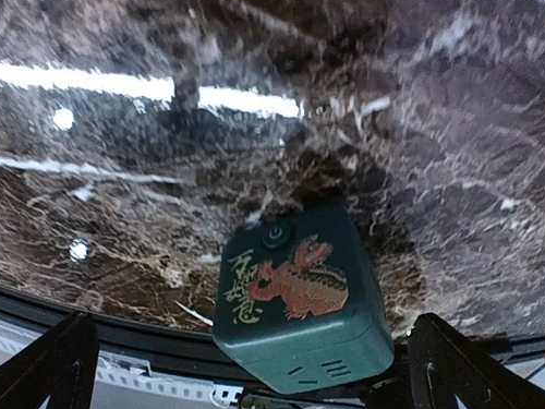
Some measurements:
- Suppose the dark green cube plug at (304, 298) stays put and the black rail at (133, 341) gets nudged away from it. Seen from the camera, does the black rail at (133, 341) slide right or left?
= left
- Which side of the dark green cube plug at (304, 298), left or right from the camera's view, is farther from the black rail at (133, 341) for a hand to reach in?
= right
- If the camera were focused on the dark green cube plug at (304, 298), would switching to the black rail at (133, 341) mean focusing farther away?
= yes
